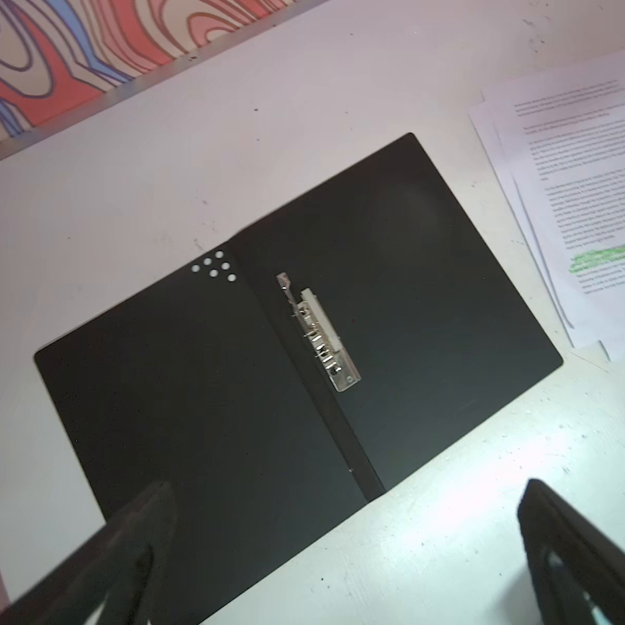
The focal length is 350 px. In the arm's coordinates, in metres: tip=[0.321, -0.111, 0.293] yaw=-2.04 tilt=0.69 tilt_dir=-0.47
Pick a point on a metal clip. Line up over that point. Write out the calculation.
Metal clip: pixel (318, 330)
Going straight down, the gripper lands at: (335, 423)
Offset right in the picture ≈ -0.019 m
Offset up in the picture ≈ 0.090 m
Picture right, in the arm's axes = (cos(yaw), sin(yaw)) = (cos(-2.04), sin(-2.04)) = (-0.452, -0.892)
Picture up, in the arm's axes = (-sin(yaw), cos(yaw)) = (0.892, -0.452)
Move = offset right × picture right + offset up × picture up = -0.019 × (-0.452, -0.892) + 0.090 × (0.892, -0.452) = (0.089, -0.024) m
Goal = tip + move = (0.321, -0.111) + (0.089, -0.024) = (0.410, -0.135) m
Length of the move = √(0.089² + (-0.024)²) = 0.092 m
Lined up before moving (within 0.02 m)? 0.092 ≥ 0.02, so no
